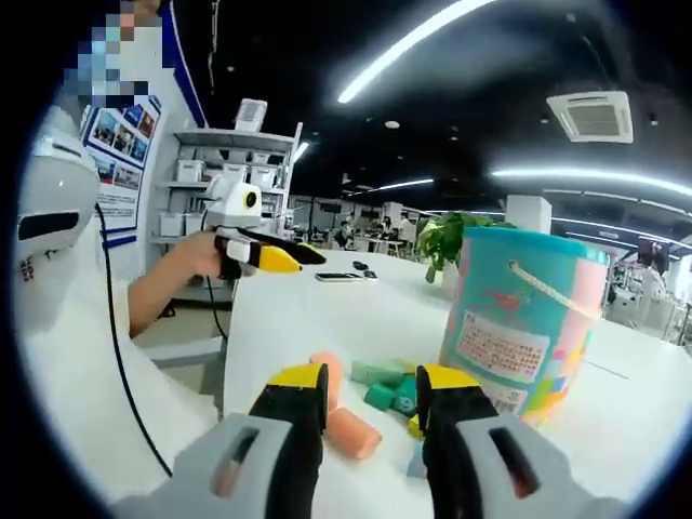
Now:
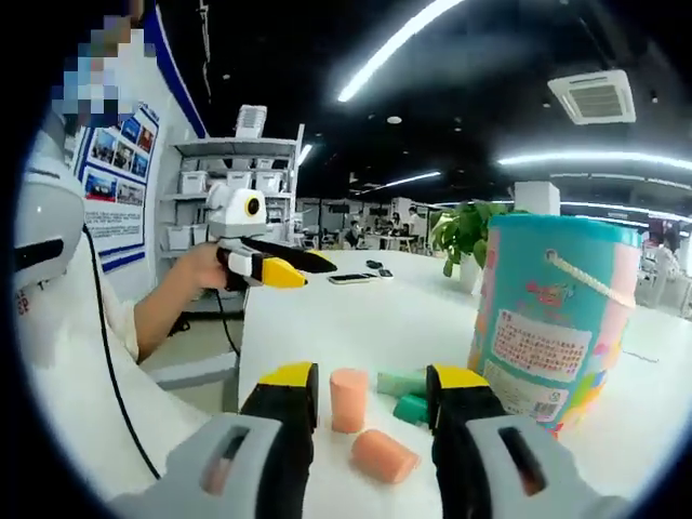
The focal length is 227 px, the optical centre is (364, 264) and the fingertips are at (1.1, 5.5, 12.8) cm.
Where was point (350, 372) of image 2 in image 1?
[328, 361]
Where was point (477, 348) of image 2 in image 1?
[445, 347]
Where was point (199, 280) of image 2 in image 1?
[195, 266]
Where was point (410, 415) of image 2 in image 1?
[379, 402]
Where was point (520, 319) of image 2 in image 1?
[482, 321]
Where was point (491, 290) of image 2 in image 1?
[461, 294]
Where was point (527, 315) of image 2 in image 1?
[488, 317]
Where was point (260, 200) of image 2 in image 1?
[257, 194]
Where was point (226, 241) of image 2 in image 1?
[224, 230]
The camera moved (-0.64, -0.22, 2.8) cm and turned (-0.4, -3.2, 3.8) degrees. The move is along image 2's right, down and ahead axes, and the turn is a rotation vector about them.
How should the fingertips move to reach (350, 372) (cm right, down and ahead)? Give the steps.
In image 1: (328, 361)
Lens distortion: too large to triangulate
Depth by eye ≈ 17.6 cm
Right of the camera ≈ -1.2 cm
Down from the camera ≈ 9.2 cm
Offset = (right, down, depth) − fingertips = (-1.2, 9.2, 17.6) − (1.1, 5.5, 12.8) = (-2.3, 3.7, 4.8) cm
Would closing now pinch that exact spot? no
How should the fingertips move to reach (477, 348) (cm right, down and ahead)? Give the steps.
In image 1: (445, 347)
Lens distortion: too large to triangulate
Depth by eye ≈ 22.1 cm
Right of the camera ≈ 12.8 cm
Down from the camera ≈ 9.6 cm
Offset = (right, down, depth) − fingertips = (12.8, 9.6, 22.1) − (1.1, 5.5, 12.8) = (11.7, 4.1, 9.3) cm
Would closing now pinch that exact spot? no
